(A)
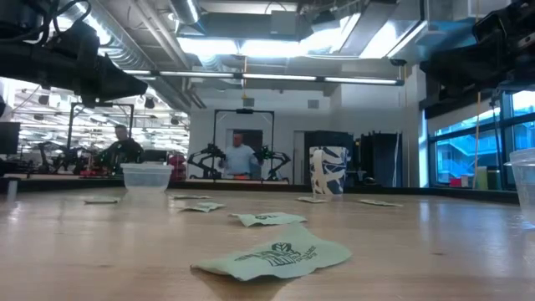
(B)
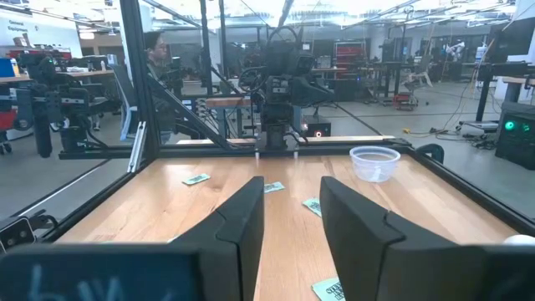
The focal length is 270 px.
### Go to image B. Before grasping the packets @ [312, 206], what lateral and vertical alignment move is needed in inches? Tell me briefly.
Needs 2.8 inches to the right and 8.5 inches down to point at the packets @ [312, 206].

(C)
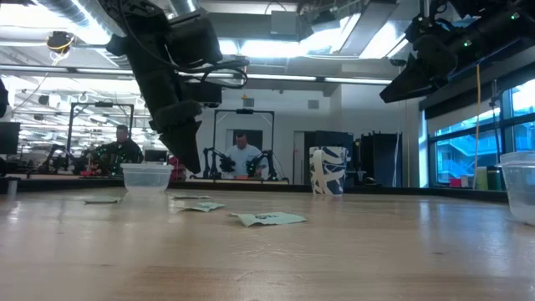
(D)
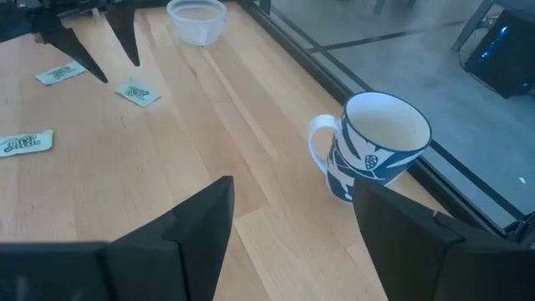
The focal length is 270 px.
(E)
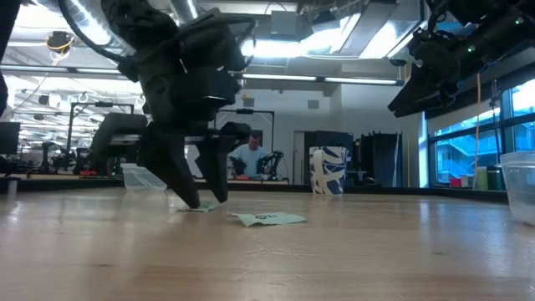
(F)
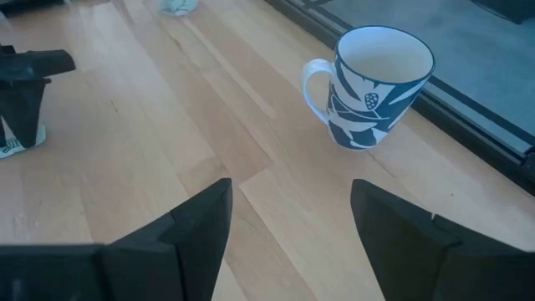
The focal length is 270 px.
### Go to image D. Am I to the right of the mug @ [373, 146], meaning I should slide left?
No

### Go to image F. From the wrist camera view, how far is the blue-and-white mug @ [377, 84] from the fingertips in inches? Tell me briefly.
roughly 6.1 inches

